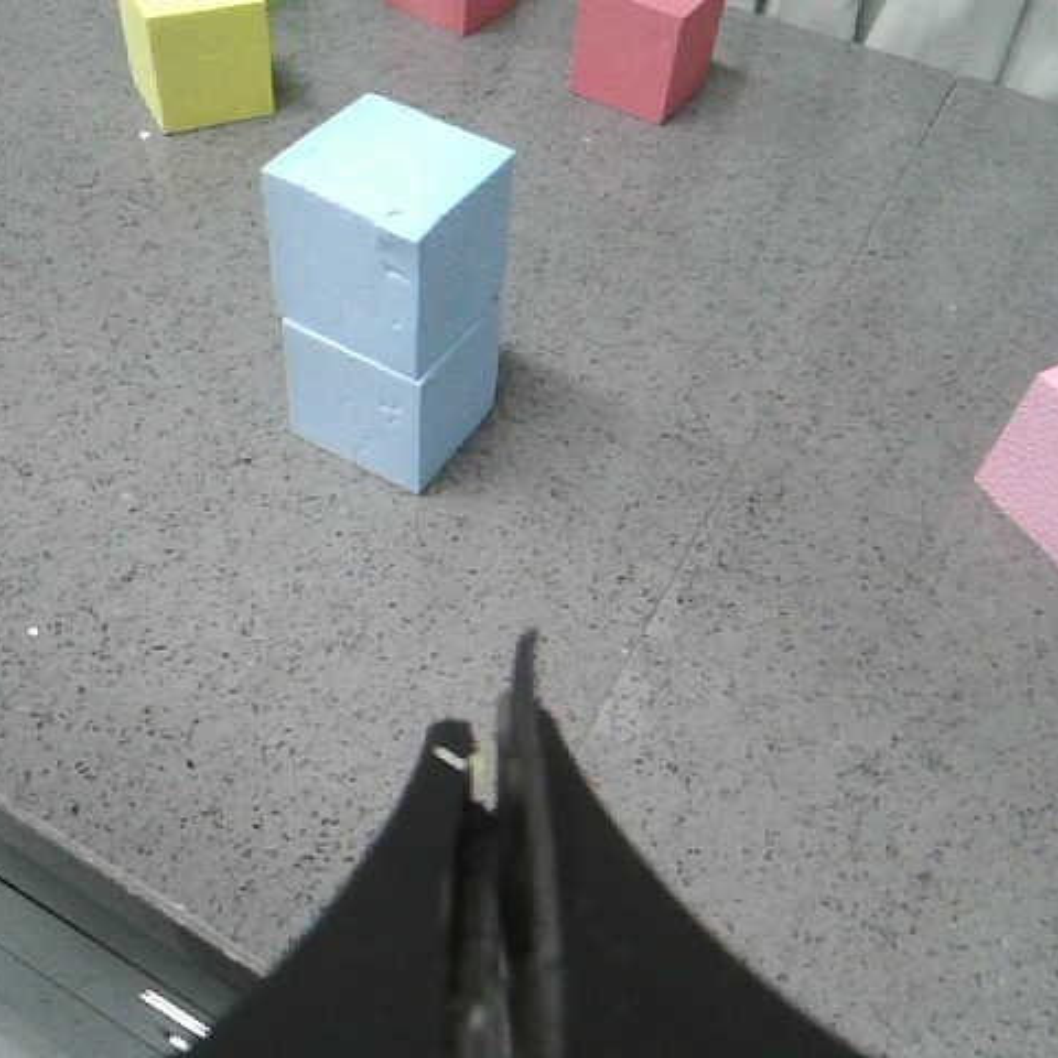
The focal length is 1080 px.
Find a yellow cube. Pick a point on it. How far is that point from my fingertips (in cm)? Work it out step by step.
Where the fingertips would meet: pixel (501, 801), depth ~ 11.7 cm
Yellow cube: pixel (199, 54), depth ~ 54.1 cm
Forward = object depth - fingertip depth = 54.1 - 11.7 = 42.4 cm
Right of the fingertips ~ -13.9 cm
Down from the fingertips ~ -25.4 cm
Distance = sqrt(forward**2 + right**2 + down**2) = sqrt(42.4**2 + (-13.9)**2 + (-25.4)**2) = 51.3 cm
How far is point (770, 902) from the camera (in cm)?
32.2
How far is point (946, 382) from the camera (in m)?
0.478
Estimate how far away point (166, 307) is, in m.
0.478
